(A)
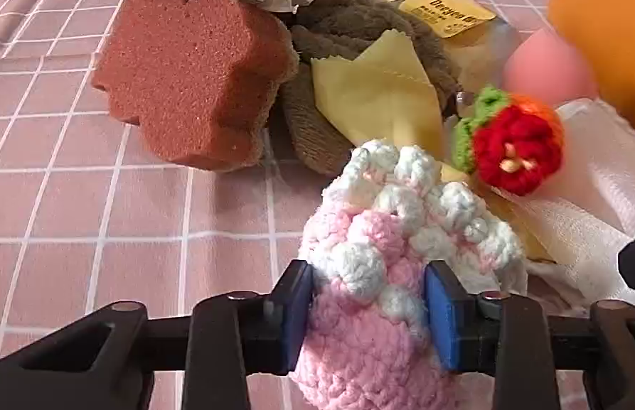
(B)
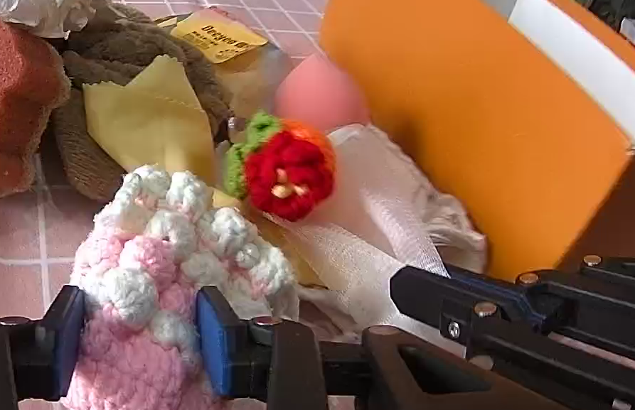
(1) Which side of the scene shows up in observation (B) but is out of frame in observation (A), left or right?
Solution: right
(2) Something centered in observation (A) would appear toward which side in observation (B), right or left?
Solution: left
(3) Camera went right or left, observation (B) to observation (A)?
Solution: left
